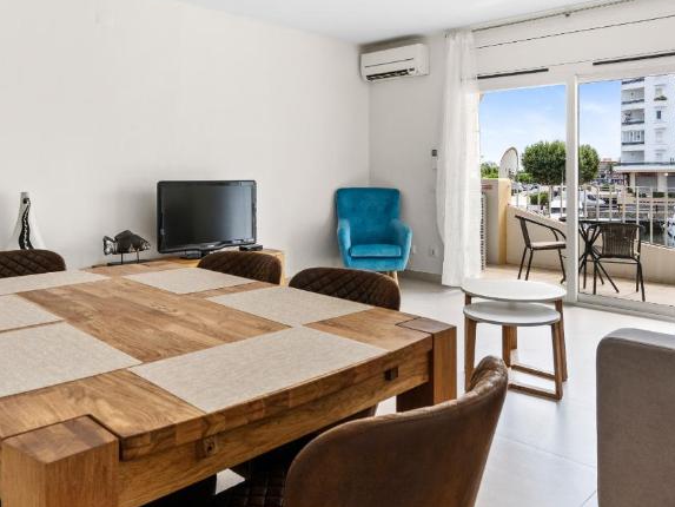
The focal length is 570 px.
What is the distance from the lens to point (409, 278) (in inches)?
238

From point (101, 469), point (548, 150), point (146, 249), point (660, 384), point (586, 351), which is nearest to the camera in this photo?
point (101, 469)

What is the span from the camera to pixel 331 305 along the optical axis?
1527 millimetres

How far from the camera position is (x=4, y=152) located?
148 inches

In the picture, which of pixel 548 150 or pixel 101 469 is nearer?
pixel 101 469

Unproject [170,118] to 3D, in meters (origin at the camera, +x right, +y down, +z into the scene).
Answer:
(-1.34, -1.09, 4.56)

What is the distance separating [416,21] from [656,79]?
2.09m

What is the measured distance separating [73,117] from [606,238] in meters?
4.32

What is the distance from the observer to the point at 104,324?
1378mm

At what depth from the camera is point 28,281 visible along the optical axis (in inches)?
77.0

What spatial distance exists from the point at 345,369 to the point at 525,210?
5.00 meters

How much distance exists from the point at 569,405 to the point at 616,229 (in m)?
2.53

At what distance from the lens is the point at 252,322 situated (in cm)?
137

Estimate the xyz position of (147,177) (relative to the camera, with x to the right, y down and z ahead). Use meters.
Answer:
(-1.48, -0.61, 4.48)

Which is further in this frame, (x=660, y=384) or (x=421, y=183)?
(x=421, y=183)

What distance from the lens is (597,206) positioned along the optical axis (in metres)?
4.80

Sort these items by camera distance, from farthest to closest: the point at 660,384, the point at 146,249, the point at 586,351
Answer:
the point at 146,249, the point at 586,351, the point at 660,384

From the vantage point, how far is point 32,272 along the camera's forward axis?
2373 millimetres

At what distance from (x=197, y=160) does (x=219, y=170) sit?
0.23 meters

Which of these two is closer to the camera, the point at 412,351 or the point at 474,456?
the point at 474,456

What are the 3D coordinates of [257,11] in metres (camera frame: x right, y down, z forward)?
(-0.68, -2.07, 4.76)

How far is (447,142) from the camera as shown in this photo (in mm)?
5360

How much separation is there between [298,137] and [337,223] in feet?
3.22
